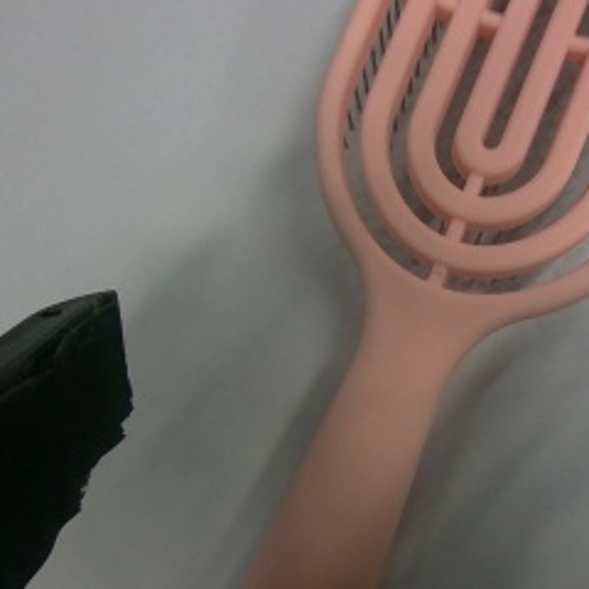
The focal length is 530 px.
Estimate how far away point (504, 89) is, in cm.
11.0
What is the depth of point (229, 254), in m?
0.15
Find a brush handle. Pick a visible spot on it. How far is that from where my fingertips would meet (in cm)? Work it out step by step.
Where the fingertips would meet: at (384, 330), depth ≈ 11.4 cm
Brush handle: at (330, 538), depth ≈ 10.7 cm
Ahead = object depth - fingertip depth = 10.7 - 11.4 = -0.7 cm
Right of the fingertips ≈ -1.1 cm
Down from the fingertips ≈ 4.2 cm
Distance = √(ahead² + right² + down²) = √((-0.7)² + (-1.1)² + 4.2²) = 4.4 cm
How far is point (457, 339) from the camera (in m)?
0.11
